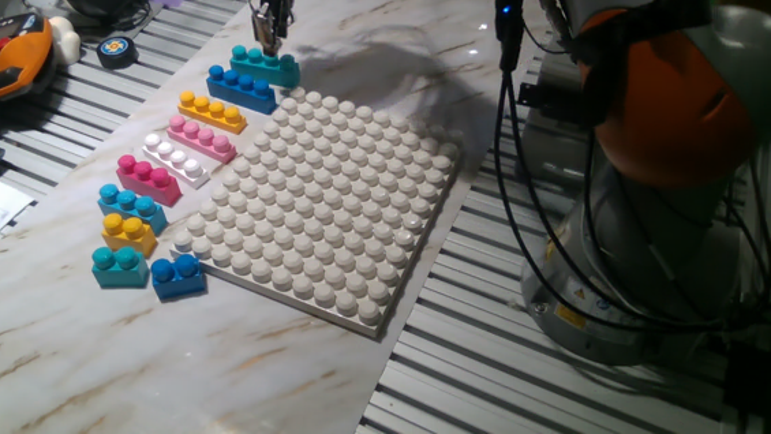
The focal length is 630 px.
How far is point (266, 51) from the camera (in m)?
1.059
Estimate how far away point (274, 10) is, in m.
1.003
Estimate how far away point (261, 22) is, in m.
0.980
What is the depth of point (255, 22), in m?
0.984
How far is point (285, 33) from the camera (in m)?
1.103
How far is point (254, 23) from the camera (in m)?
0.988
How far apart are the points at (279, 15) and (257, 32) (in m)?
0.045
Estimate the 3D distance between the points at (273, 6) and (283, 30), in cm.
11.0
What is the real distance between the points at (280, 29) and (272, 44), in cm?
6.3
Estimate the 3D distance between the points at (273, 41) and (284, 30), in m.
0.064
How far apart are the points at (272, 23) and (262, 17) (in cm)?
4.8
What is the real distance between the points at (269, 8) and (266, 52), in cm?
9.1
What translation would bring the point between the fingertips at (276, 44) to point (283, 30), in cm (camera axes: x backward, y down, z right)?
-0.9, -2.6, 1.1
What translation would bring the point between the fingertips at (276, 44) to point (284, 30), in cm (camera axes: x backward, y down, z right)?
-0.8, -2.6, 1.4
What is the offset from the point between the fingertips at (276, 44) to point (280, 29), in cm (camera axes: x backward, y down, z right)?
-0.8, -2.8, 0.6
